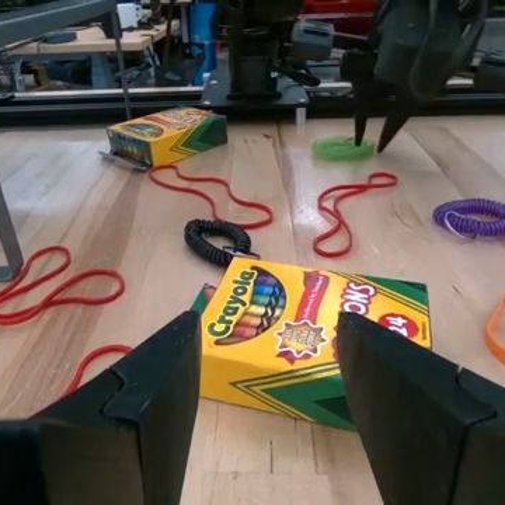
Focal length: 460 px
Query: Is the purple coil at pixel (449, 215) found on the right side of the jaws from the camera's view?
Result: yes
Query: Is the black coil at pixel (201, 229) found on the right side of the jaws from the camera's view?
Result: no
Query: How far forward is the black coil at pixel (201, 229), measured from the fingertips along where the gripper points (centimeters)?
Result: about 19.9 cm
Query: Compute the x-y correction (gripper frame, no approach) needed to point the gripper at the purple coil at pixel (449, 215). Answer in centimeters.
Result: right 14.0 cm and down 2.4 cm
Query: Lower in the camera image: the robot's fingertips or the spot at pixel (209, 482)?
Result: the spot at pixel (209, 482)
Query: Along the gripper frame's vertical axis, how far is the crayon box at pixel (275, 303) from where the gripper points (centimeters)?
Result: down 3.5 cm
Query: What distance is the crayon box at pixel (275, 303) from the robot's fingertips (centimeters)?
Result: about 9.9 cm
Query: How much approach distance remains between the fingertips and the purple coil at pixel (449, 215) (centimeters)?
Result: about 20.8 cm
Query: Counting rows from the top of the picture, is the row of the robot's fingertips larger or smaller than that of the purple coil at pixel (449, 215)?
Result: larger
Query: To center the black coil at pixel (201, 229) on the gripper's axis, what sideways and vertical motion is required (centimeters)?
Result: left 3.1 cm and down 3.2 cm
